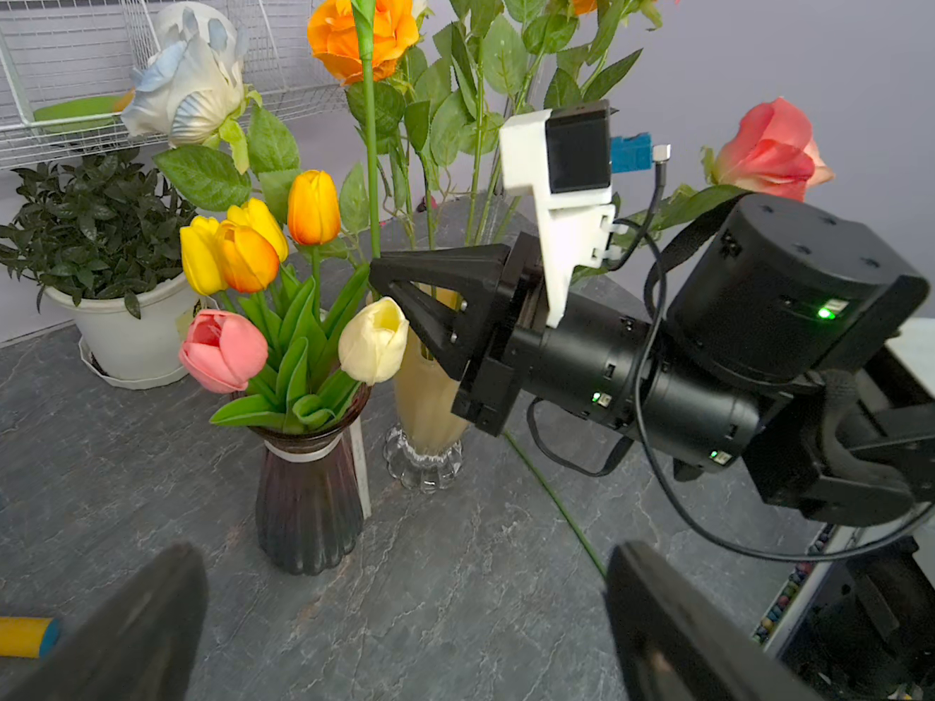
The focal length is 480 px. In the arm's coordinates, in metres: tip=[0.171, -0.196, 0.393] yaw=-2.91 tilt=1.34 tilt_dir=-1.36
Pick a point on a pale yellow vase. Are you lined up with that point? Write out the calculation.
Pale yellow vase: at (429, 394)
Going straight down, the gripper lands: below the picture
Offset right in the picture: about 0.050 m
Offset up in the picture: about 0.221 m
Picture right, in the arm's axes = (cos(yaw), sin(yaw)) = (cos(-2.91), sin(-2.91)) = (-0.973, -0.230)
Picture up, in the arm's axes = (-sin(yaw), cos(yaw)) = (0.230, -0.973)
Move = offset right * picture right + offset up * picture up = 0.050 * (-0.973, -0.230) + 0.221 * (0.230, -0.973) = (0.002, -0.227) m
Goal = tip + move = (0.171, -0.196) + (0.002, -0.227) = (0.173, -0.423) m
Length of the move = sqrt(0.002^2 + (-0.227)^2) = 0.227 m
Lined up (within 0.02 m)? 0.227 >= 0.02, so no
